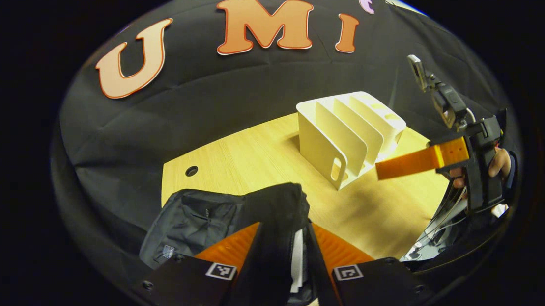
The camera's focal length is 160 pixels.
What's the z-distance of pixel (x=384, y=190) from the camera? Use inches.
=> Its depth is about 15.0 inches.
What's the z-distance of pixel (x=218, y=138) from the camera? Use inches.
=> Its depth is about 27.0 inches.
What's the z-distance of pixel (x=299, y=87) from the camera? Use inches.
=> Its depth is about 26.0 inches.
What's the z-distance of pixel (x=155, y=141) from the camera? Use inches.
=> Its depth is about 20.8 inches.
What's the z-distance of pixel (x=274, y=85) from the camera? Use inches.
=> Its depth is about 23.9 inches.
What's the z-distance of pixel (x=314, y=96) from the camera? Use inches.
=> Its depth is about 28.3 inches.
